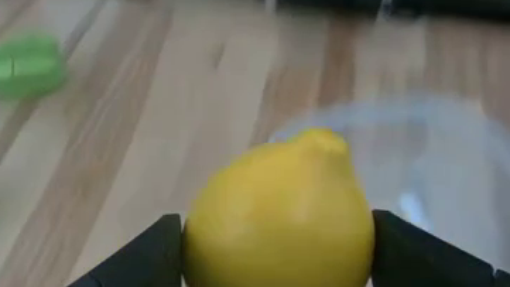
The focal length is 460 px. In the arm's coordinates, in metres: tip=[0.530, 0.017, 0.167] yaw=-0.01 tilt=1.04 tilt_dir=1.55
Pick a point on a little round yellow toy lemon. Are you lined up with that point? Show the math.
Little round yellow toy lemon: at (279, 239)
Going straight down, the gripper lands at: (277, 229)
Offset right in the image ≈ -0.001 m
Offset up in the image ≈ -0.011 m
Image right, in the arm's axes = (cos(yaw), sin(yaw)) = (cos(-0.01), sin(-0.01)) = (1.000, -0.010)
Image up, in the arm's axes = (-sin(yaw), cos(yaw)) = (0.010, 1.000)
Move = offset right * image right + offset up * image up = -0.001 * (1.000, -0.010) + (-0.011) * (0.010, 1.000) = (-0.001, -0.011) m
Goal = tip + move = (0.530, 0.017) + (-0.001, -0.011) = (0.529, 0.006) m
Distance to move = sqrt((-0.001)^2 + (-0.011)^2) = 0.011 m
Lined up (within 0.02 m)? 0.011 < 0.02, so yes
